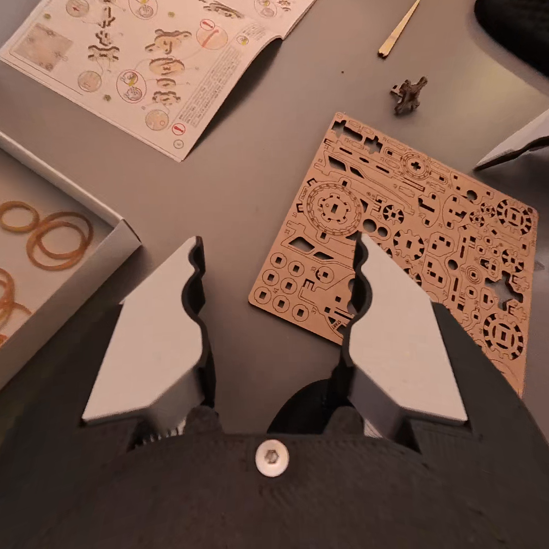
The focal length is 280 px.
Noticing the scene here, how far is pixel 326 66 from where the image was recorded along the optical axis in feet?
0.755

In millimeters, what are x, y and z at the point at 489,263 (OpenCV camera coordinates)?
(155, -8, 201)

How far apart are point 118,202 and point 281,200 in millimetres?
101

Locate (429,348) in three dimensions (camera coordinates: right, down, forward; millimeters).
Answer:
(40, 19, 74)

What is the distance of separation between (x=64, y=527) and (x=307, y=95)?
0.840 feet

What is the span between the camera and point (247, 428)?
15.2 cm

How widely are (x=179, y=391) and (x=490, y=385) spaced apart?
7.2 cm

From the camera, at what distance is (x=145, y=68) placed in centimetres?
18.9

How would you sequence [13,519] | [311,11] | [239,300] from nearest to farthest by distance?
1. [13,519]
2. [239,300]
3. [311,11]

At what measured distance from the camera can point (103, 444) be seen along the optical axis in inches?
2.30

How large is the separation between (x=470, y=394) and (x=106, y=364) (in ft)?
0.285

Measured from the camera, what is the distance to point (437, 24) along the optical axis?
0.883 feet

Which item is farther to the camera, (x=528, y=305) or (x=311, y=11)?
(x=311, y=11)

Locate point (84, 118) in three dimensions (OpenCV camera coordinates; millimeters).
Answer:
(-123, -102, 183)

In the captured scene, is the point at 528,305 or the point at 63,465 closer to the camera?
the point at 63,465

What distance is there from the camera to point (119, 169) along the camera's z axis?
0.178m

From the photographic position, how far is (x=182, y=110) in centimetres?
18.8

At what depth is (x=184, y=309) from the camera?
0.089 metres

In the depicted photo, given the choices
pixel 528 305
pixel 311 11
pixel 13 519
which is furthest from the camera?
pixel 311 11

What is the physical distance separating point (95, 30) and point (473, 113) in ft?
1.005

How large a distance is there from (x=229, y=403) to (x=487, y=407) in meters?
0.122

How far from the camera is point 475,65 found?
0.262 metres
